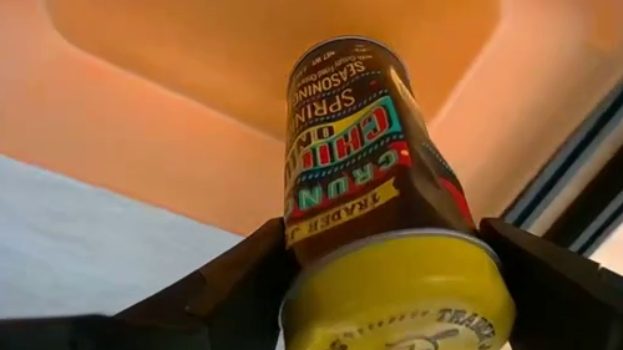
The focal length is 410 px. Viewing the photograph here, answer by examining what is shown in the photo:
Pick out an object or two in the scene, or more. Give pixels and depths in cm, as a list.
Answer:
- orange tray (197, 54): 17.4 cm
- yellow-lidded jar (364, 207): 8.5 cm

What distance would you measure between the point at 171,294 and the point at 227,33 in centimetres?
12.9

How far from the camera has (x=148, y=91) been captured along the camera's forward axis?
0.181 m

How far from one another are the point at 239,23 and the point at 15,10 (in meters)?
0.082

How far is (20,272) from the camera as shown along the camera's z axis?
0.227m

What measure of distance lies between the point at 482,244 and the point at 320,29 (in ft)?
0.404

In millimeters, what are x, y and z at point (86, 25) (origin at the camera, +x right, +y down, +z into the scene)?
(-88, -59, 166)

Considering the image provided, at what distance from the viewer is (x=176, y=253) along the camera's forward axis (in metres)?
0.228

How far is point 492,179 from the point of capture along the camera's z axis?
21.7 centimetres

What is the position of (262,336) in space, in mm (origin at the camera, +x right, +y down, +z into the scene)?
(-10, 32, 83)

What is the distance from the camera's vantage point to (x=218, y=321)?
0.063 m

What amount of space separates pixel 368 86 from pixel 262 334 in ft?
0.235

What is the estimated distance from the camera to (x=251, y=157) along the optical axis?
201 millimetres

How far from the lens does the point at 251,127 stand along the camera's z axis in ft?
0.633

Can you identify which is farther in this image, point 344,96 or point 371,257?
point 344,96

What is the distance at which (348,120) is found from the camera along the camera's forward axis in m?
0.108

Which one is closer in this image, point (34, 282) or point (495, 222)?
point (495, 222)

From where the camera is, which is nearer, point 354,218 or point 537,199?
point 354,218
